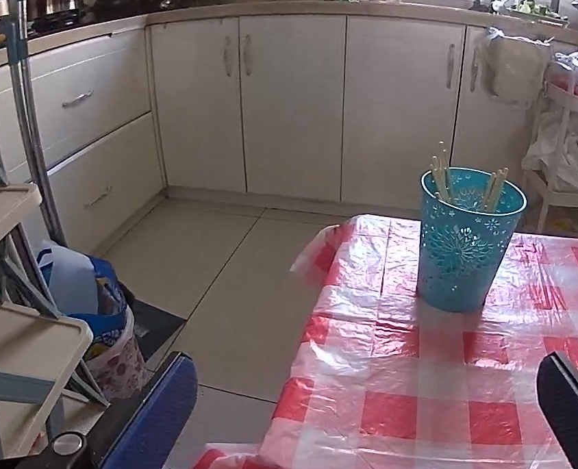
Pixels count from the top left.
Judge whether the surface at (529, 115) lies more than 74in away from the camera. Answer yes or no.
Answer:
no
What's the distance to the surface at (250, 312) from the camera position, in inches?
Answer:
The depth is 46.1in.
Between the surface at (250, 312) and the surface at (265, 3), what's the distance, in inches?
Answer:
Around 38.1in, point to point.
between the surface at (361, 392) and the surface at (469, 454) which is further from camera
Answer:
The surface at (361, 392) is the more distant one.
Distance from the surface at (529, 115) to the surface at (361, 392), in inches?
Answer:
roughly 44.5in
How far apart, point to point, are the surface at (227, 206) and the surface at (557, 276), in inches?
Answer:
approx 52.1in
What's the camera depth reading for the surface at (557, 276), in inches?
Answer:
Somewhere near 22.1in.
